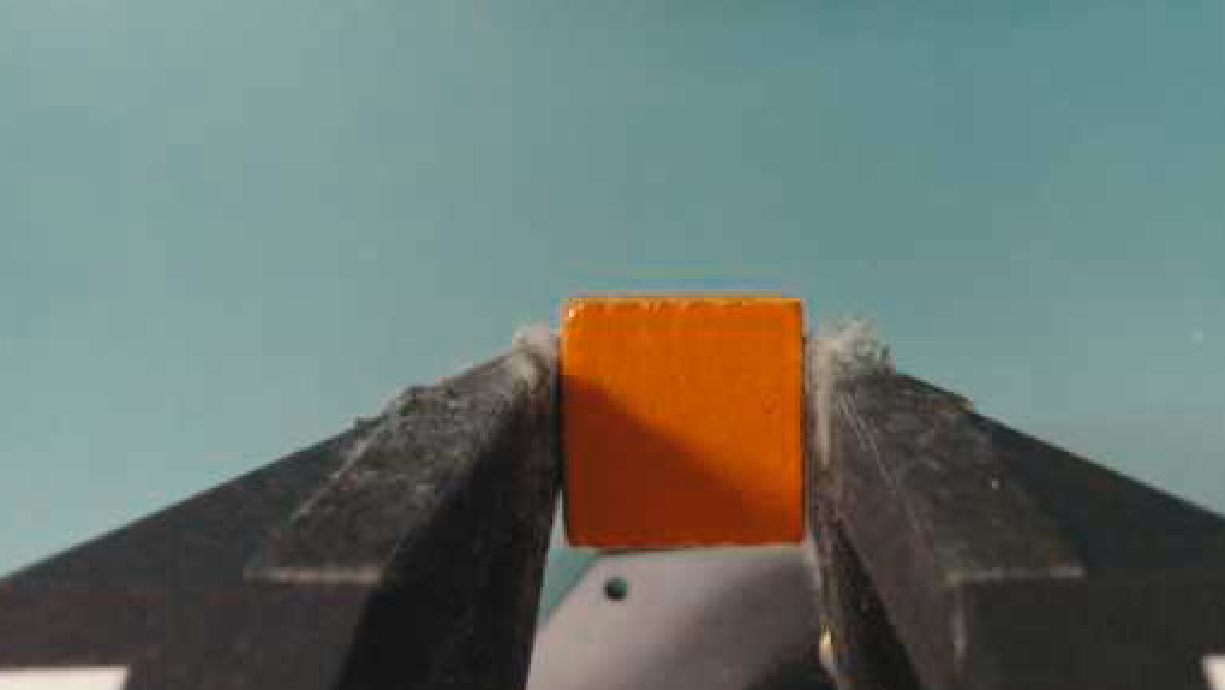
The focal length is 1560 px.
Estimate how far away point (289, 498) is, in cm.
10.4
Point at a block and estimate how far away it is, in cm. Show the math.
Location: (683, 419)
Edge pixels: (680, 297), (685, 547)
Apparent span = √((685 - 680)² + (547 - 297)²) = 250 px
Actual span ≈ 2.5 cm
Depth = focal length · actual span / apparent span = 1560 · 2.5 / 250 = 15.6 cm
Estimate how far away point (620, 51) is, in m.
0.32
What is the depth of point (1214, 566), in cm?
8.9
